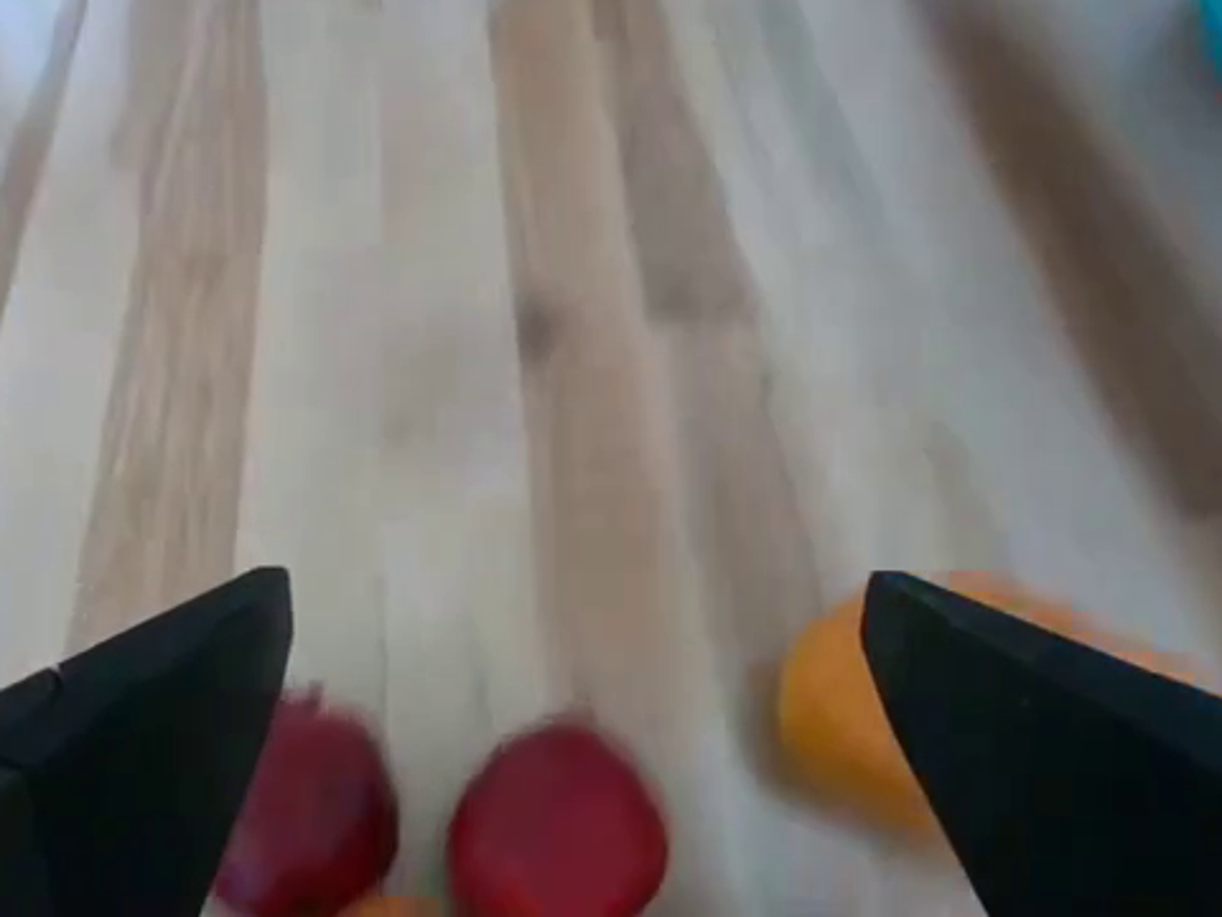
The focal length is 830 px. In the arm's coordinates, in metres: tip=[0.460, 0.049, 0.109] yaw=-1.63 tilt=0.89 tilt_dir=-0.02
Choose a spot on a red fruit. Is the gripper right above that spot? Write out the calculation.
Red fruit: pixel (556, 844)
Where the gripper would land: (576, 739)
Error right in the image ≈ -0.005 m
Error up in the image ≈ -0.020 m
Image right, in the arm's axes = (cos(yaw), sin(yaw)) = (cos(-1.63), sin(-1.63)) = (-0.059, -0.998)
Image up, in the arm's axes = (-sin(yaw), cos(yaw)) = (0.998, -0.059)
Move = error right × image right + error up × image up = -0.005 × (-0.059, -0.998) + (-0.020) × (0.998, -0.059) = (-0.020, 0.006) m
New position = tip + move = (0.460, 0.049) + (-0.020, 0.006) = (0.440, 0.055) m
Distance to move = √((-0.020)² + 0.006²) = 0.021 m
Lined up (within 0.02 m)? 0.021 ≥ 0.02, so no
